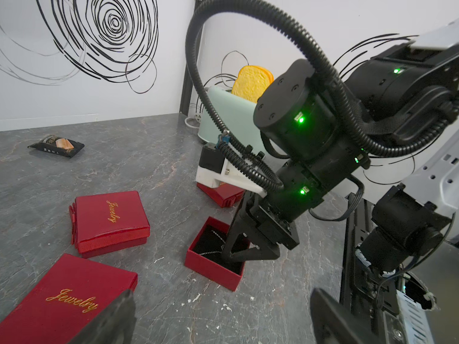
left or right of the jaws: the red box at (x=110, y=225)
Left
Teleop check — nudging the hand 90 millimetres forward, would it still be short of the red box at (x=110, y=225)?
Yes
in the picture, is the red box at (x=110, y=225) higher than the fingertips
Yes
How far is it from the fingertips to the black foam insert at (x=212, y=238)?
9.0 inches
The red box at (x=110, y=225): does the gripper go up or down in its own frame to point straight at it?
Down
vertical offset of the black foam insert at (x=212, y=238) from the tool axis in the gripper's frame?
Down: 5.2 inches
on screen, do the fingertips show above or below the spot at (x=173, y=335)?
Above
